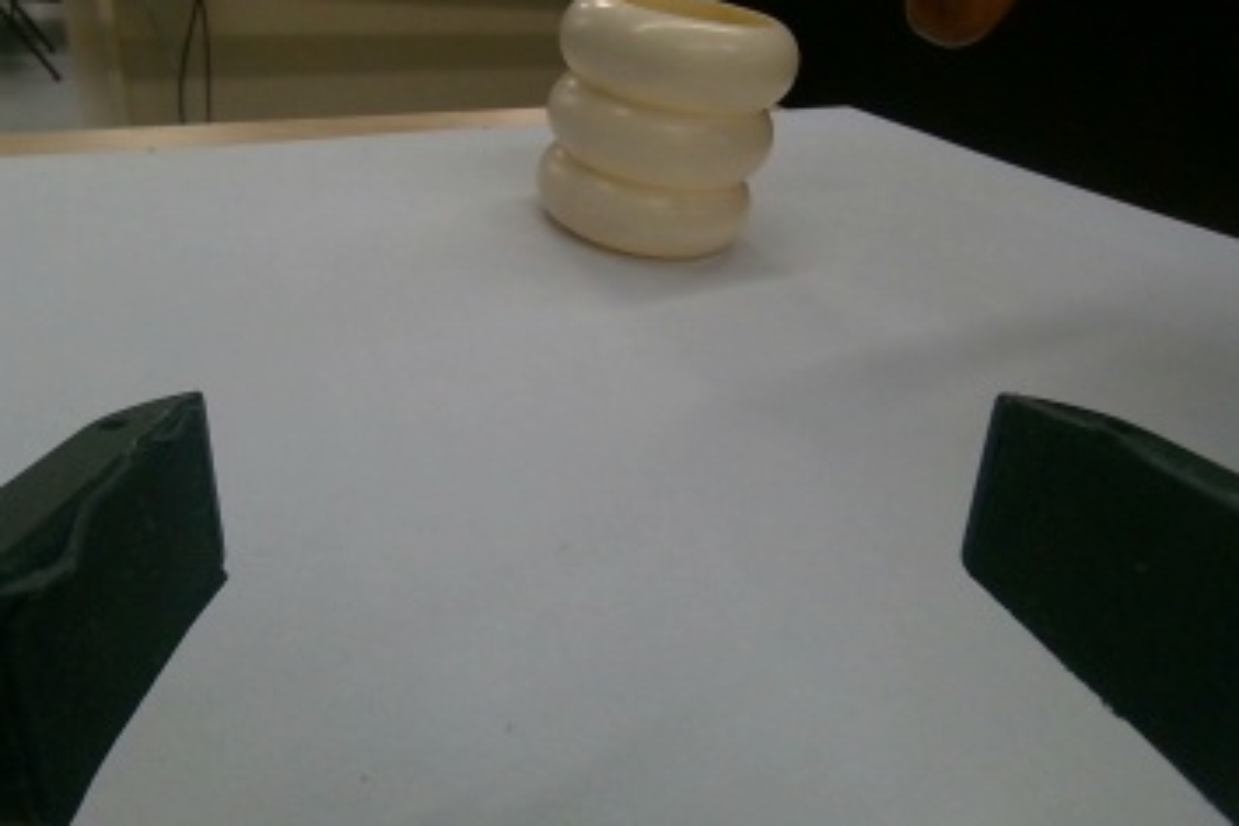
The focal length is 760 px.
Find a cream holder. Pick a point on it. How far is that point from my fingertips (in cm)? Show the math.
Where the fingertips would meet: at (579, 419), depth ≈ 11.2 cm
Cream holder: at (684, 64), depth ≈ 29.7 cm
Forward = object depth − fingertip depth = 29.7 − 11.2 = 18.5 cm
Right of the fingertips ≈ 5.8 cm
Down from the fingertips ≈ -13.6 cm
Straight-line distance = √(forward² + right² + down²) = √(18.5² + 5.8² + (-13.6)²) = 23.7 cm
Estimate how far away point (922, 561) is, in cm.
20.8
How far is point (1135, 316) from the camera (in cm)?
37.1
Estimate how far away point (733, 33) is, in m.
0.296
